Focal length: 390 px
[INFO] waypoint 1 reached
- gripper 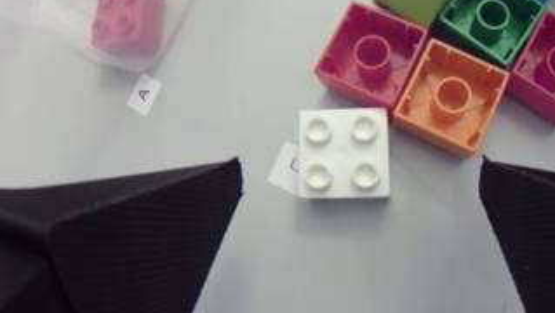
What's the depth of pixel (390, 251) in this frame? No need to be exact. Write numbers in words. Fourteen centimetres
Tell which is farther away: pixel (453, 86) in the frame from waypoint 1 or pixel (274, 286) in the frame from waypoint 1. Pixel (274, 286) in the frame from waypoint 1
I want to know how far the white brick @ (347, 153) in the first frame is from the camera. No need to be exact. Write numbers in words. Thirteen centimetres
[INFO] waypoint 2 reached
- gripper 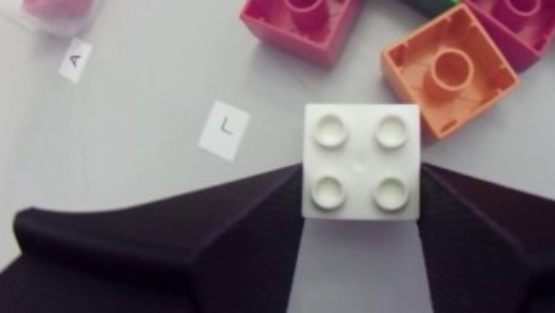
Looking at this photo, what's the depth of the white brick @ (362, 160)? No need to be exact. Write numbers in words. Ten centimetres
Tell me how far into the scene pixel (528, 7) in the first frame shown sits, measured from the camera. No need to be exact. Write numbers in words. Twelve centimetres
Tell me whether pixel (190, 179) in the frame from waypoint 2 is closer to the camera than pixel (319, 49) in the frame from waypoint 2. Nope
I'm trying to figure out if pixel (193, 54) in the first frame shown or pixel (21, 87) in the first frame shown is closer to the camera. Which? Pixel (193, 54) in the first frame shown
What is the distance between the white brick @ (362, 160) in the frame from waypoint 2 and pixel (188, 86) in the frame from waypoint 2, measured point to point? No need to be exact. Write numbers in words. Eight centimetres
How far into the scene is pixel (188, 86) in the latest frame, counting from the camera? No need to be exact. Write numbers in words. Fifteen centimetres
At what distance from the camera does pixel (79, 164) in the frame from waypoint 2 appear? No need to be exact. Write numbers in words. Sixteen centimetres
